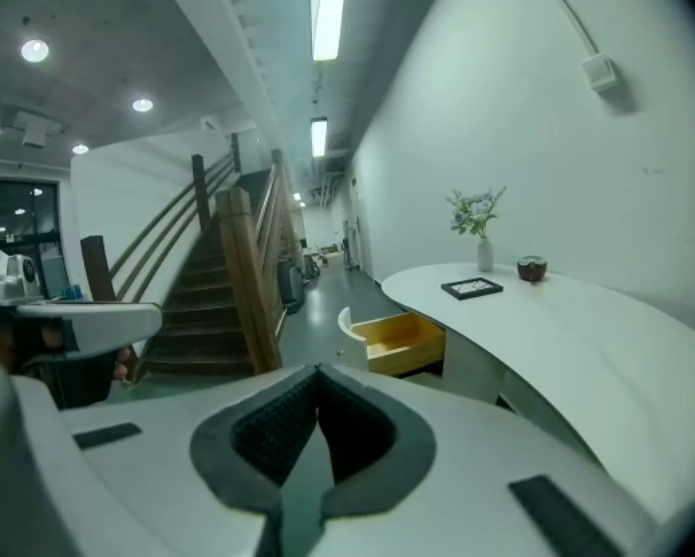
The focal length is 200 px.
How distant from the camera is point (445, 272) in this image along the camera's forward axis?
80.3 cm

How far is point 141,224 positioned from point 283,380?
255.0 centimetres

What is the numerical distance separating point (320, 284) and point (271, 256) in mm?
1851

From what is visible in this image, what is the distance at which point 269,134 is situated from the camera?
7.063 feet

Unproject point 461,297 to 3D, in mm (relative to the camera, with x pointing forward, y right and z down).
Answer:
(534, 315, 55)

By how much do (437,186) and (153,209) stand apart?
2790 millimetres

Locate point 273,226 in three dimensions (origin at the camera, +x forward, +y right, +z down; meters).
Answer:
(2.027, -0.785, -0.556)

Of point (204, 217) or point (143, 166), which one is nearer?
point (143, 166)

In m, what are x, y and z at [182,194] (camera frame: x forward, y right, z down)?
(2.106, -2.252, -1.158)

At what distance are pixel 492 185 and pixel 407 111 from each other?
96.0 centimetres

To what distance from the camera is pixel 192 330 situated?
149.7 centimetres

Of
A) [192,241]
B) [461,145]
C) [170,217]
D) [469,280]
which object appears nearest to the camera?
[469,280]

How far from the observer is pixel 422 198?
4.573 ft

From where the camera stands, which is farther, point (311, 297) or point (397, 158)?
point (311, 297)

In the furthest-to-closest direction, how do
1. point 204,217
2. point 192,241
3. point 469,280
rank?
point 204,217, point 192,241, point 469,280

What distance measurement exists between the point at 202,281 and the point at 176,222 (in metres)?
0.893

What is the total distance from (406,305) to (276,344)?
0.999m

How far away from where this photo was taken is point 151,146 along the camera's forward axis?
145.8cm

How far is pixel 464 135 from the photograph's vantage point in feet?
2.712

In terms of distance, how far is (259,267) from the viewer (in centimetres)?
110.5

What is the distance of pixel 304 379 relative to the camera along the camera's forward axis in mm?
96

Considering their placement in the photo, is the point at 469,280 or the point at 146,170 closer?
the point at 469,280

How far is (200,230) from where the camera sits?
8.326ft
